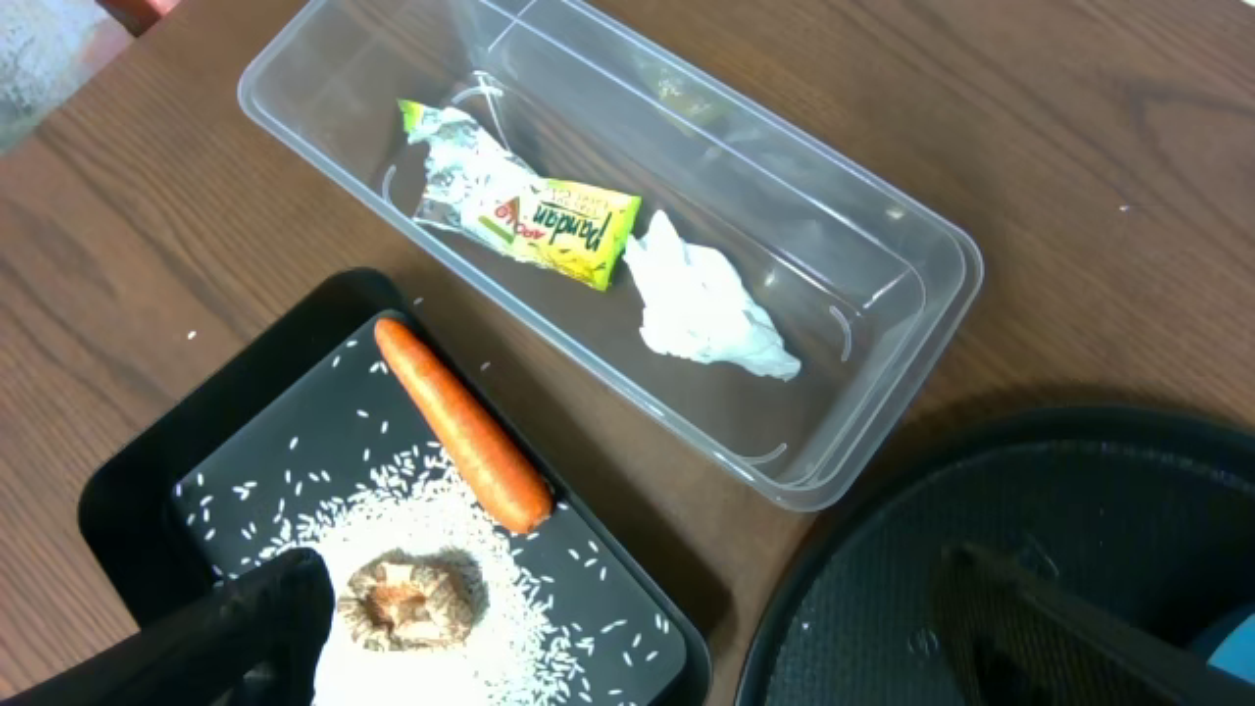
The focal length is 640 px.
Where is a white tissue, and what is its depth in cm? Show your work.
Position in the image: (708, 324)
Edge pixels: (651, 348), (740, 283)
Size in the image = √((740 - 651)² + (348 - 283)²) = 110 px
True size ≈ 5.6 cm
Depth = focal length × true size / size in the image = 640 × 5.6 / 110 = 32.6 cm
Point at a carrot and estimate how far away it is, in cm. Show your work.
Position in the image: (502, 479)
Edge pixels: (440, 438), (479, 405)
Size in the image = √((479 - 440)² + (438 - 405)²) = 51 px
True size ≈ 2.6 cm
Depth = focal length × true size / size in the image = 640 × 2.6 / 51 = 32.6 cm
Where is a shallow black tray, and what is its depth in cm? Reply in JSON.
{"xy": [153, 561], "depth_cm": 32.3}
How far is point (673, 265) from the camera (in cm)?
32.8
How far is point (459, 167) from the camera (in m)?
0.353
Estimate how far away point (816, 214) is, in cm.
32.7
